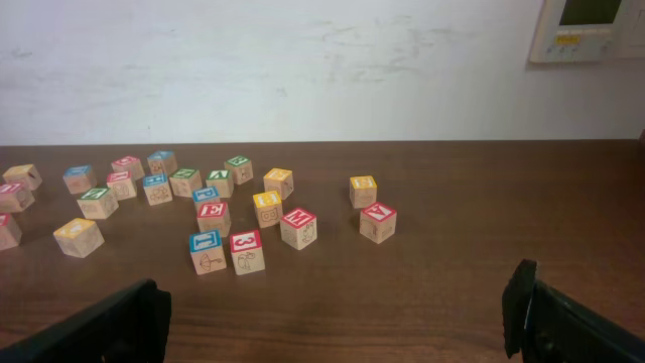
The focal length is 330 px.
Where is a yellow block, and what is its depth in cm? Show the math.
Location: (265, 200)
Edge pixels: (255, 201), (278, 196)
Size in pixels = √((278 − 255)² + (201 − 196)²) = 24 px
True size ≈ 2.9 cm
Depth = focal length × true size / size in pixels = 330 × 2.9 / 24 = 39.9 cm
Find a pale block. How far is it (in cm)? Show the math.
Location: (377, 226)
Edge pixels: (361, 214), (394, 231)
Size in pixels = √((394 − 361)² + (231 − 214)²) = 37 px
True size ≈ 4.4 cm
Depth = focal length × true size / size in pixels = 330 × 4.4 / 37 = 39.2 cm
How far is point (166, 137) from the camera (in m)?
0.64
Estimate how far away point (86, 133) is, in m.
0.64
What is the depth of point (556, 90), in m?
0.57
